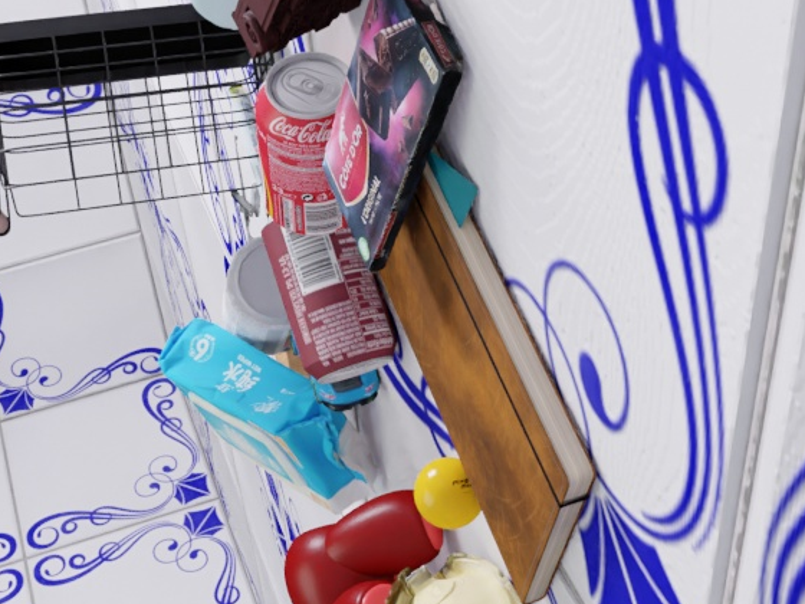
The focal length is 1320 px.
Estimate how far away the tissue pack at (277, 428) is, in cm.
107.2
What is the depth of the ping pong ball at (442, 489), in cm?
74.0
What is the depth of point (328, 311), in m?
0.829
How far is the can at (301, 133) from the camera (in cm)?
78.1
